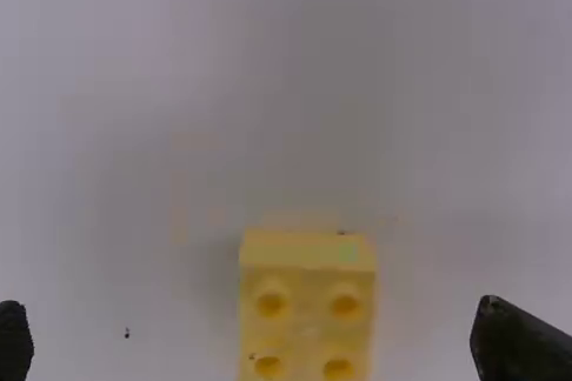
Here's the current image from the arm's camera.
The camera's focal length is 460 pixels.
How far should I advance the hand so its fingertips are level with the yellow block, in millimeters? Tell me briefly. The yellow block is 7 mm ahead.
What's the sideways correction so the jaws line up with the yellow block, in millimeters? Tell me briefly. For the yellow block: 12 mm to the right.
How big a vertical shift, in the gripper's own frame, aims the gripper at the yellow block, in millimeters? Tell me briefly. Offset is 5 mm up.
